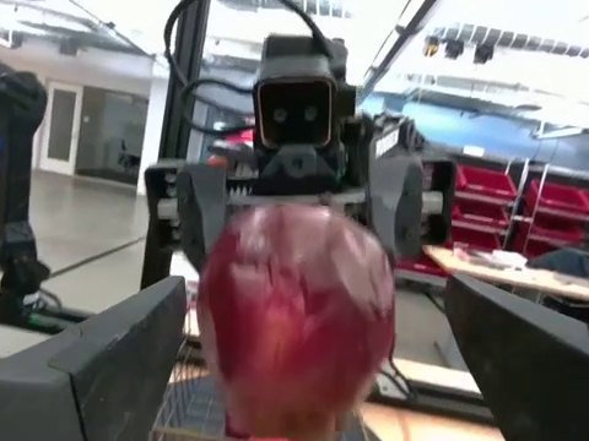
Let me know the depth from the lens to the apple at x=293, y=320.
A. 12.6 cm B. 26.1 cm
A.
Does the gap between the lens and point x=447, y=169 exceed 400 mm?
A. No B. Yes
A.
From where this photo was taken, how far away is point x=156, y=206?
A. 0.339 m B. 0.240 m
B.
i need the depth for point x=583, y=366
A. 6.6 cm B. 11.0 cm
A.
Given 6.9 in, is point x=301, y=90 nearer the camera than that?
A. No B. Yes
A.
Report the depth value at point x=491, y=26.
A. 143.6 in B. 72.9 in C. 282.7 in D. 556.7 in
A.
